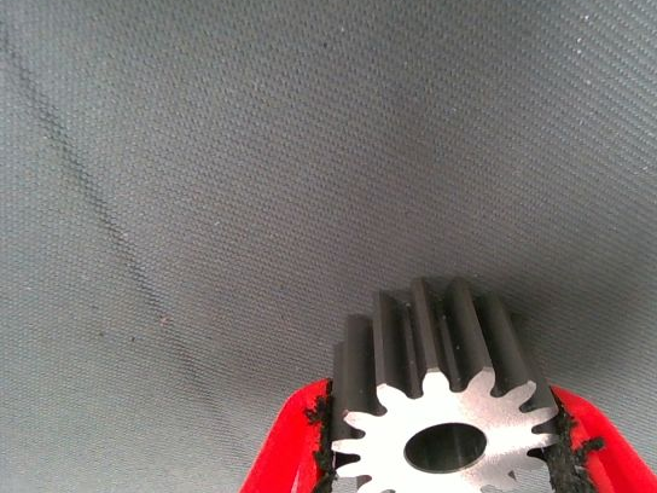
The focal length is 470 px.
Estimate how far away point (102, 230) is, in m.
0.08
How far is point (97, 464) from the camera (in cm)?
11.9
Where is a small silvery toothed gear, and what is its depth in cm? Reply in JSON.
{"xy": [443, 407], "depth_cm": 7.7}
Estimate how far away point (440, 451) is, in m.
0.09
